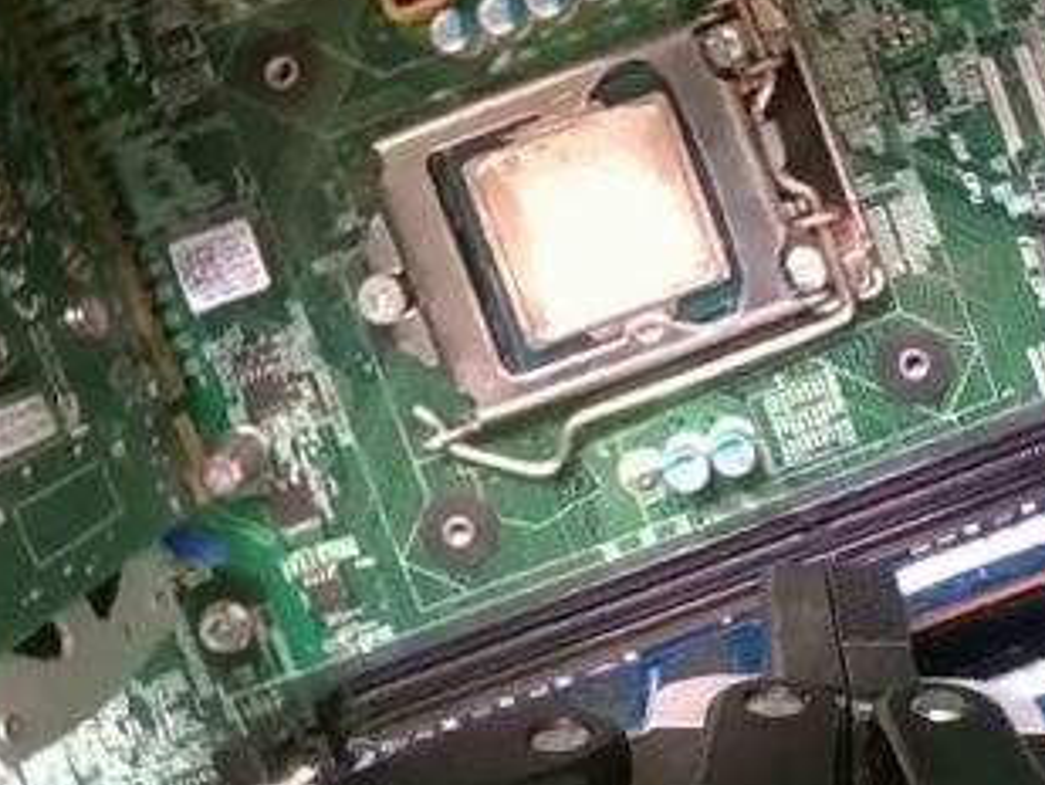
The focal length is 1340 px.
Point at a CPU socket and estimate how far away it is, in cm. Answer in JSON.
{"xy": [630, 221], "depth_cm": 20.0}
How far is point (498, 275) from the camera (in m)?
0.201
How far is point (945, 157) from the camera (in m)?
0.205
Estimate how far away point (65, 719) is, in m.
0.154
